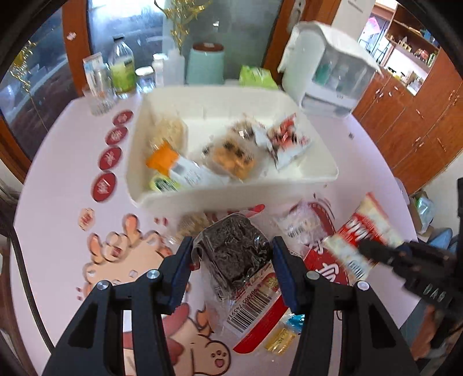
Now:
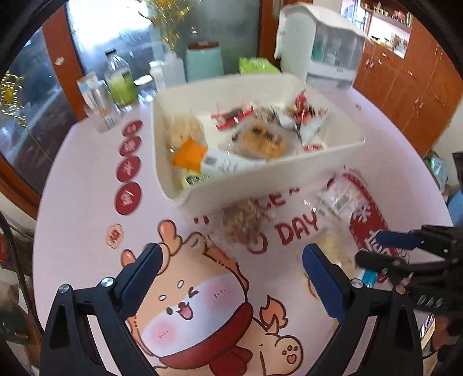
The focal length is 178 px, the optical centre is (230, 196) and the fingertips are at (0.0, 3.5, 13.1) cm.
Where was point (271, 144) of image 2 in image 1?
[240, 162]
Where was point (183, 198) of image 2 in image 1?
[143, 202]
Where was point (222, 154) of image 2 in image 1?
[191, 165]
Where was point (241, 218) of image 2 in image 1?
[192, 229]
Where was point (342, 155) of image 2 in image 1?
[310, 185]
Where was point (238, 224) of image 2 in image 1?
[189, 233]
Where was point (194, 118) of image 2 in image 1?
[179, 120]
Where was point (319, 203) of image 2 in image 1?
[273, 228]
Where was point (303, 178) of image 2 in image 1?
[266, 200]
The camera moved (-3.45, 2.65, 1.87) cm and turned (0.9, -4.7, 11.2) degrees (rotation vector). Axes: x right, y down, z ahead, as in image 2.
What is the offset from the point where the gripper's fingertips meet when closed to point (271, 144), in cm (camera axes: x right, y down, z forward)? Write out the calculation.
Match in image 1: (240, 162)
Lens distortion: too large to triangulate
Depth ≈ 26.1 cm
Right of the camera ≈ 6.3 cm
Down from the camera ≈ -7.9 cm
Offset = (right, down, depth) − fingertips = (6.3, -7.9, 26.1) − (0.0, 3.5, 13.1) = (6.3, -11.4, 13.0) cm
If I closed now, would that point be between the fingertips? no
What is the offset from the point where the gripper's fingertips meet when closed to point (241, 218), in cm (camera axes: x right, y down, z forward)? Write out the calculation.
Match in image 1: (192, 229)
Lens distortion: small
Corrected for the turn = (192, 229) rotated by (-0.9, 4.7, -11.2) degrees = (214, 237)
Parallax in x = 214 − 241 = -27 px
Pixels from centre = 214 − 230 = -16 px
Depth = (focal length × move right − pixels from centre × move ahead) / parallax = (178 × (-3.45) − (-16) × 1.87) / (-27) = (-614.1 − (-29.92)) / (-27) = -584.18 / (-27) = 21.6 cm
Right of the camera = (x − centre x) × depth / focal length = (241 − 230) × 21.6 / 178 = 1.3 cm
Down from the camera = (y − centre y) × depth / focal length = (218 − 196) × 21.6 / 178 = 2.7 cm
Offset = (right, down, depth) − fingertips = (1.3, 2.7, 21.6) − (0.0, 3.5, 13.1) = (1.3, -0.8, 8.5) cm
If I closed now, would that point be between the fingertips? no
